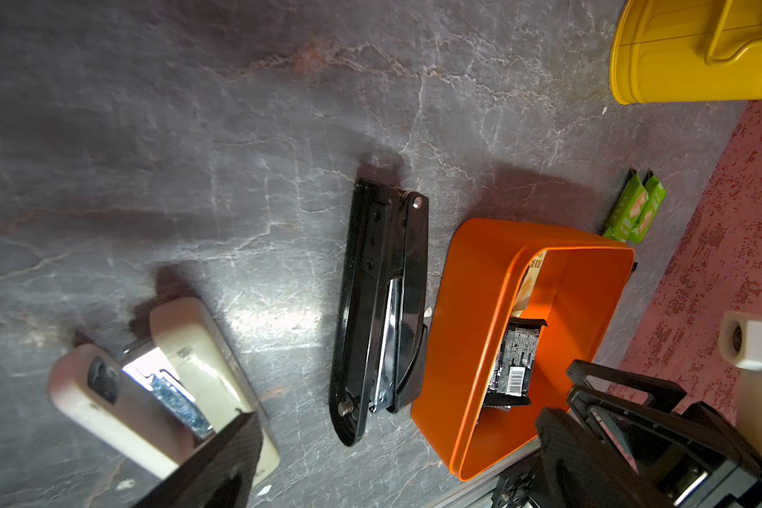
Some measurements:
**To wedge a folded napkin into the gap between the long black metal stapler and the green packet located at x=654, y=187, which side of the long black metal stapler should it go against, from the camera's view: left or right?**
right

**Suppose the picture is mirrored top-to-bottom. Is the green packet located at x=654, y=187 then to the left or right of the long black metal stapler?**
right

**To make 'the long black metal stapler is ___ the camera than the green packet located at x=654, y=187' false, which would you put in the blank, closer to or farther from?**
farther from

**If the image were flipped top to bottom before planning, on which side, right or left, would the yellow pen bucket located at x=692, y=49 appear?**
right

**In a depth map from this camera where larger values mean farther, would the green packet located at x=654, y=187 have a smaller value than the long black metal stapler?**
no

